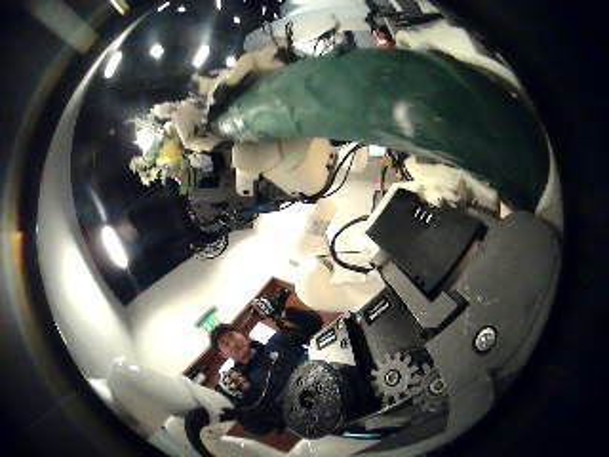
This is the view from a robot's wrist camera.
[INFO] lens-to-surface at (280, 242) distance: 8.6 ft
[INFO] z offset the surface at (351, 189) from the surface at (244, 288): 1.9 ft
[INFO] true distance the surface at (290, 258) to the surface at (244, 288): 2.7 ft
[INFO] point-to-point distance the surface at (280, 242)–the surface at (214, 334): 6.6 ft
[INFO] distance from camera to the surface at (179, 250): 7.3 ft
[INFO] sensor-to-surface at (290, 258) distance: 7.4 ft
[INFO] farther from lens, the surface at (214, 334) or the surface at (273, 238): the surface at (273, 238)
